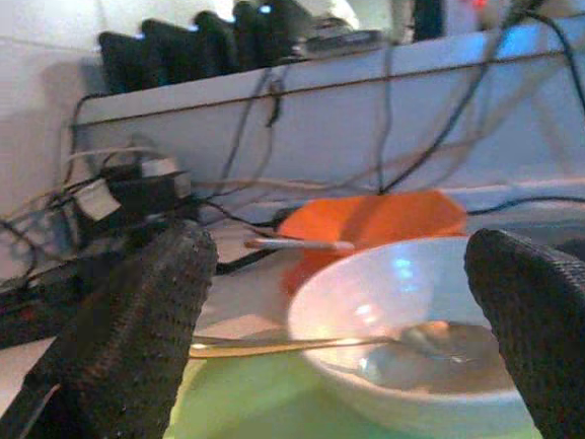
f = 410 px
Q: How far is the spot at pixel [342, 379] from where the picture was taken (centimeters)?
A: 17.9 centimeters.
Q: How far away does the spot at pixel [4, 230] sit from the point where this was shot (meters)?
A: 0.572 meters.
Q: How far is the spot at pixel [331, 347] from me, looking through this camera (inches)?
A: 8.8 inches.
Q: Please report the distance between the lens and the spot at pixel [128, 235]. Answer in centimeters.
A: 46.2 centimeters.
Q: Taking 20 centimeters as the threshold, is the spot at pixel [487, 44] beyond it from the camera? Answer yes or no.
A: Yes.
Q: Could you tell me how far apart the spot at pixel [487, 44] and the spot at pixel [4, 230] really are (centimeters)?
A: 67.5 centimeters.
